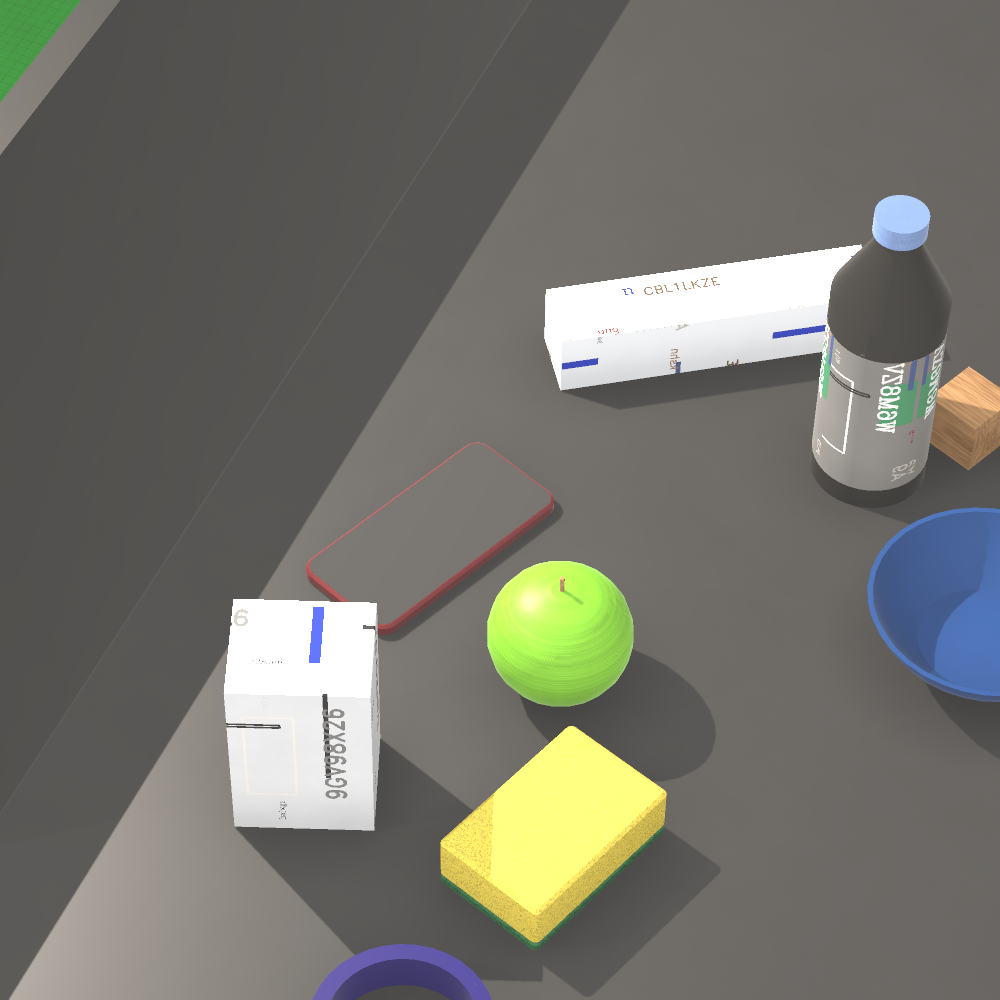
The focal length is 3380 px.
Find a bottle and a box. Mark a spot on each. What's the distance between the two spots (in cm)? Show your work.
Bottle: at (881, 362), depth ≈ 185.3 cm
Box: at (303, 714), depth ≈ 171.4 cm
Offset in the image plane ≈ 36.0 cm
Depth offset = 185.3 − 171.4 = 13.9 cm
Total distance = √(offset in the image plane² + depth offset²) = √(36.0² + 13.9²) = 38.6 cm
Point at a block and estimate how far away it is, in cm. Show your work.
Position in the image: (967, 418)
Opposite edges: (944, 452), (993, 383)
Span in pixels = √((993 − 944)² + (452 − 383)²) = 85 px
Physical span ≈ 4.9 cm
Distance = focal length × physical span ÷ span in pixels = 3380 × 4.9 ÷ 85 = 194.8 cm
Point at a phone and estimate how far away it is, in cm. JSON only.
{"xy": [431, 536], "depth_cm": 191.4}
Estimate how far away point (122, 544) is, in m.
2.148
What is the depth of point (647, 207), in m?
2.106
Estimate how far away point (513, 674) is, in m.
1.810
